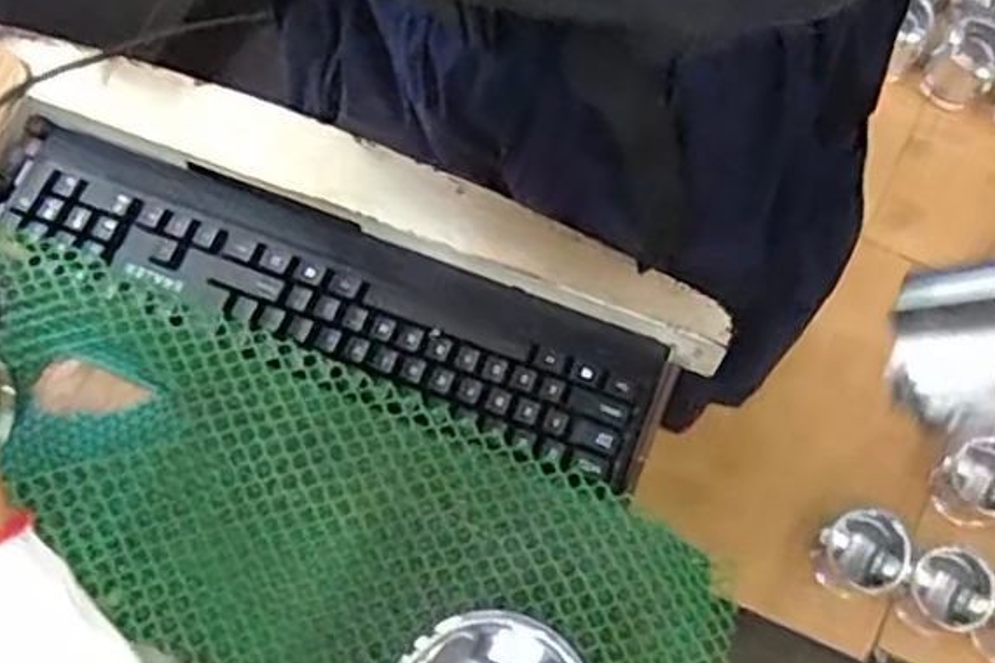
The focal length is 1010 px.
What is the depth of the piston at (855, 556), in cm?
114.4
